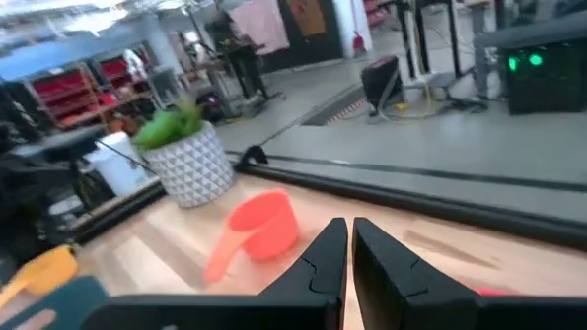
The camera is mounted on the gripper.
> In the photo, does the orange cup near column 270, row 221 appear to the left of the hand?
Yes.
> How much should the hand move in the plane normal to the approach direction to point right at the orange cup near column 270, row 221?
Left by 6.7 cm and down by 12.5 cm.
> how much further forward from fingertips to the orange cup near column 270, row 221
23.9 cm.
